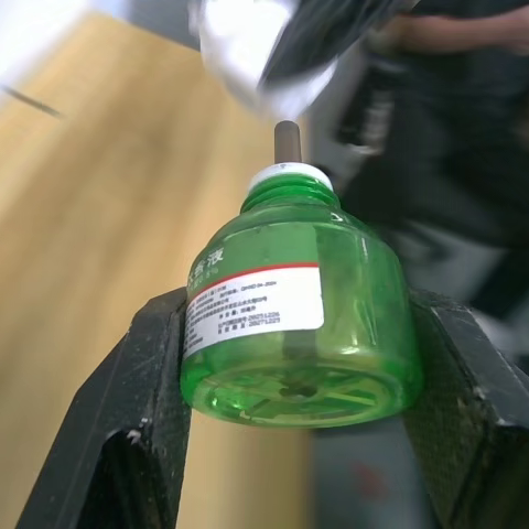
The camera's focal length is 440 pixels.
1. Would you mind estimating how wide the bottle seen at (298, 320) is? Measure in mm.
38 mm.
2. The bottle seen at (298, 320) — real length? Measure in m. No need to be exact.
0.06 m.
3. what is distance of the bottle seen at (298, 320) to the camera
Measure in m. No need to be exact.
0.06 m.
